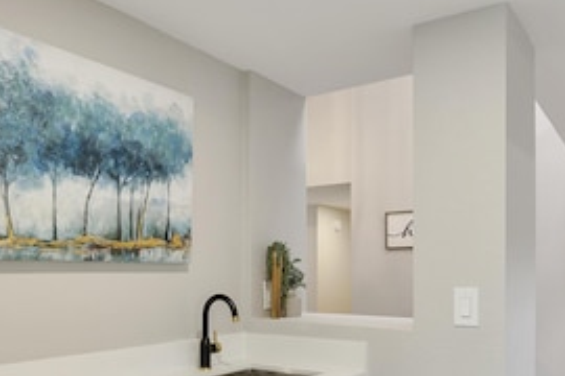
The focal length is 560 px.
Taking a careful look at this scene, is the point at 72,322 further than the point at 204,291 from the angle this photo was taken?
No

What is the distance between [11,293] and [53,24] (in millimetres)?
857

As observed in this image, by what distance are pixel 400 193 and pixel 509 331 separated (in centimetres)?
365

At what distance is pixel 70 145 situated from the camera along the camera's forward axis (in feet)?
6.01

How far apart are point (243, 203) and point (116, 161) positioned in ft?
2.31

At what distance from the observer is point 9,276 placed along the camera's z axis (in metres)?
1.64

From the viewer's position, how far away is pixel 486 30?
6.55ft

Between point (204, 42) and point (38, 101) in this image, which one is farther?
point (204, 42)

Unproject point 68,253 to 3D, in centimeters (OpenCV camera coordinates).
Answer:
(-69, 22, 178)

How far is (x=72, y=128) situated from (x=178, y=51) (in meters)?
0.64

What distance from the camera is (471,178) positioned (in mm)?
1936

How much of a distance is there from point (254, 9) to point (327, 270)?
525 cm

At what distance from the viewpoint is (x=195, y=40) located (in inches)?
91.5

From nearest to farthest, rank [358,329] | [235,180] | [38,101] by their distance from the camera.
[38,101] → [358,329] → [235,180]

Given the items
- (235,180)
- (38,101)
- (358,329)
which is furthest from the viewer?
(235,180)

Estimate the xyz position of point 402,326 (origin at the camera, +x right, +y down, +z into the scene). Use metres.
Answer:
(0.46, 0.54, 2.07)

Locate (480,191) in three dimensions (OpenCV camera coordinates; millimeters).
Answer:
(666, 23, 1911)

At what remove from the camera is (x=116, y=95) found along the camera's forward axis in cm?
201

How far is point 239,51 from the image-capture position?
242cm

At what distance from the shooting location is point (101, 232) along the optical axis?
6.24 feet

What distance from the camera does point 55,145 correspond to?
1791 mm

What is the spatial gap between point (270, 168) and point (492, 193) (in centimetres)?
109

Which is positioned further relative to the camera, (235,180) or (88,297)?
(235,180)
